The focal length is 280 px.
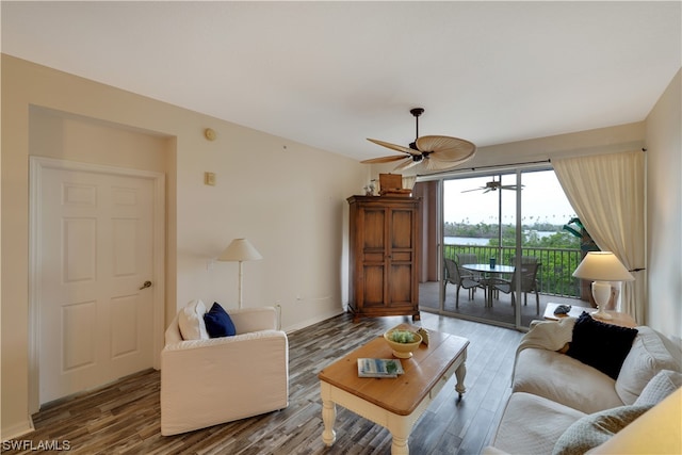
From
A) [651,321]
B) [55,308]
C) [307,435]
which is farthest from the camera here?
[651,321]

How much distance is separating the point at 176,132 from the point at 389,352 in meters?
2.83

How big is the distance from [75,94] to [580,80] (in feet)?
13.2

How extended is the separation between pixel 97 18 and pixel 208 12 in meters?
0.67

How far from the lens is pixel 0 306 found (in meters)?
1.92

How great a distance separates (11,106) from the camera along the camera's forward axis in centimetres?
197

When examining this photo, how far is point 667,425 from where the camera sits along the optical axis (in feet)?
1.28

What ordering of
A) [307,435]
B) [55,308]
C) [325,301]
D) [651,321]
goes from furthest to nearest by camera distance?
[325,301] → [651,321] → [55,308] → [307,435]

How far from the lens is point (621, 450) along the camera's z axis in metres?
0.43

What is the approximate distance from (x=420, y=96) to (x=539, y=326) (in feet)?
7.28

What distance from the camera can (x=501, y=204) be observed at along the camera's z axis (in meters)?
4.16

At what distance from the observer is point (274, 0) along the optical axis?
4.85ft

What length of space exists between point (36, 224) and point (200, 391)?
1.84m

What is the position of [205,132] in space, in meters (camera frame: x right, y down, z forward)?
(-1.44, -1.01, 2.99)

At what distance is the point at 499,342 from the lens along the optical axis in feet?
11.5

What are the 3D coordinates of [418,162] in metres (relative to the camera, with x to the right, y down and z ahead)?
(0.74, -0.62, 2.70)

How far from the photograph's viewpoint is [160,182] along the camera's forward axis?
2.85m

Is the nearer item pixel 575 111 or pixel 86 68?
pixel 86 68

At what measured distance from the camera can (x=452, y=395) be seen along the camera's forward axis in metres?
2.42

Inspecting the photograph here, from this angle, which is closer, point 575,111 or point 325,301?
point 575,111

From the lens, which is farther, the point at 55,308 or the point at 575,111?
the point at 575,111

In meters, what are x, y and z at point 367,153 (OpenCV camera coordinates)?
(0.42, -1.19, 4.58)

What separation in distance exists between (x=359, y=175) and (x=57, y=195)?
3.90 meters
